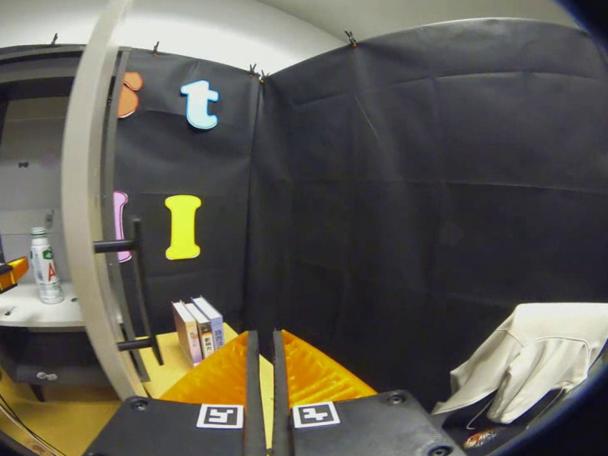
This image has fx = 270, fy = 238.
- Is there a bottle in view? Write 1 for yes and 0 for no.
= 1
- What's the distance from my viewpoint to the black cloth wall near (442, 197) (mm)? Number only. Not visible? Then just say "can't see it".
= 599
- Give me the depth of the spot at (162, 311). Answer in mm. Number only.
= 882
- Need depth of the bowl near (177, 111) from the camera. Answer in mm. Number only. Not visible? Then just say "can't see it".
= can't see it
